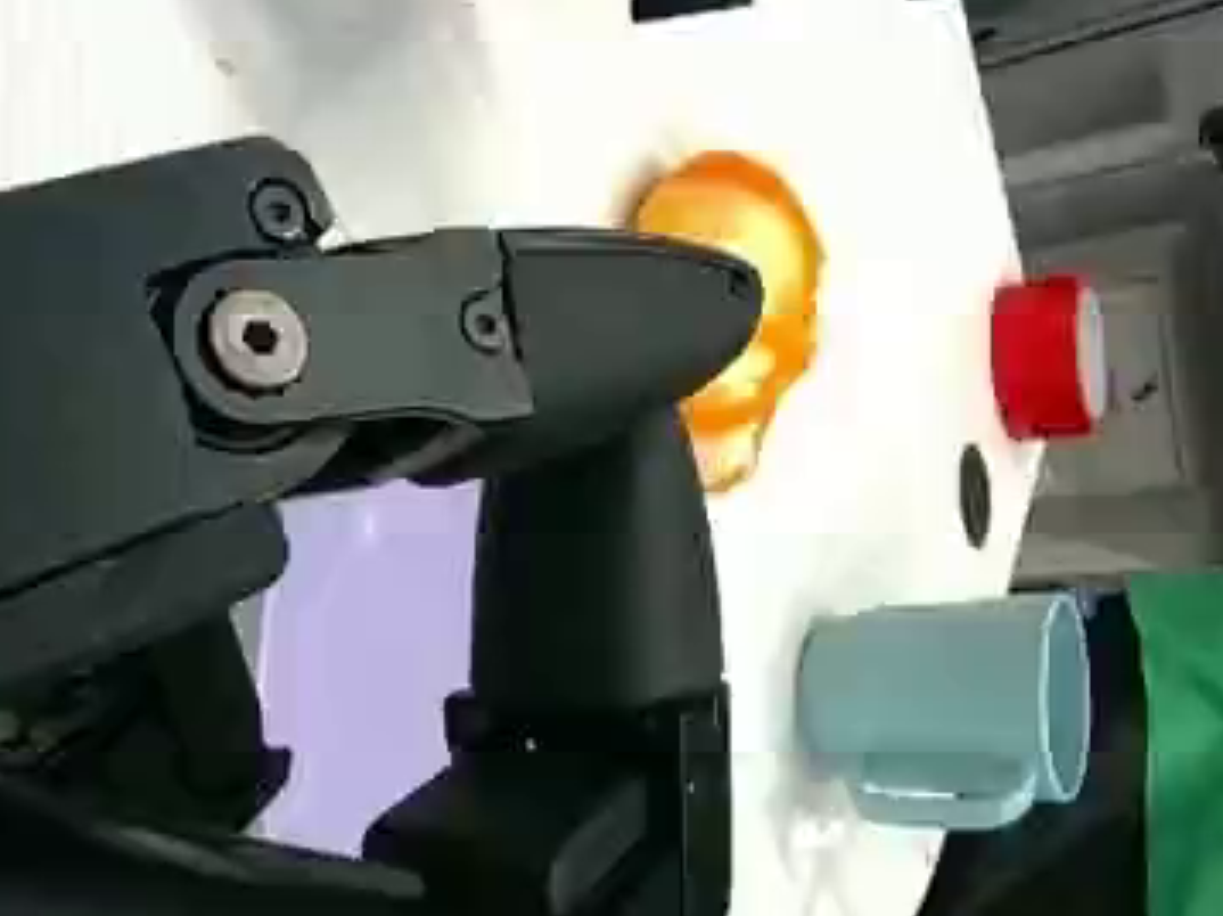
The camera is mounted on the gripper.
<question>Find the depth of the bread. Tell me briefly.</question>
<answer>The camera can't see the bread from here.</answer>
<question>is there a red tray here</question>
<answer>No</answer>
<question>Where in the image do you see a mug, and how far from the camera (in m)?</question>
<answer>(x=941, y=705), 0.481m</answer>
